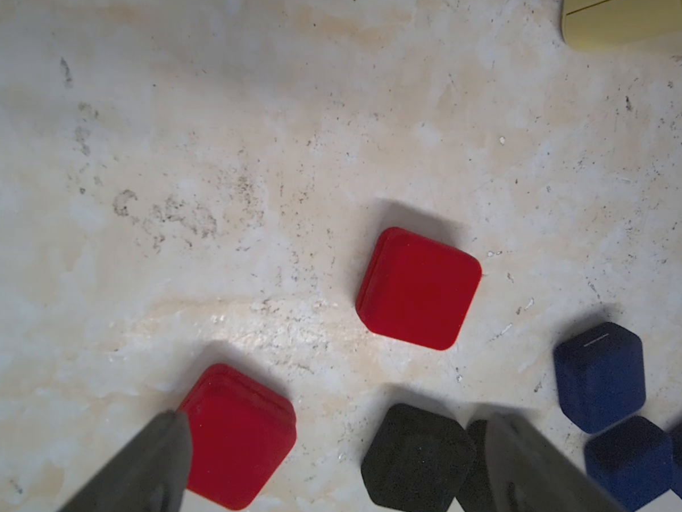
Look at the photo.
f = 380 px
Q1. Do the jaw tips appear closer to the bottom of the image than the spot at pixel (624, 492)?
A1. no

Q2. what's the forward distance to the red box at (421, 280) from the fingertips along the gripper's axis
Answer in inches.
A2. 4in

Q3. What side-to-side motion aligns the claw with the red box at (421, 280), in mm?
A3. 50mm right

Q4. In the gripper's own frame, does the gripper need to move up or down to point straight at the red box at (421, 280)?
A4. down

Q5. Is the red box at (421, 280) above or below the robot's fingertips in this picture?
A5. above

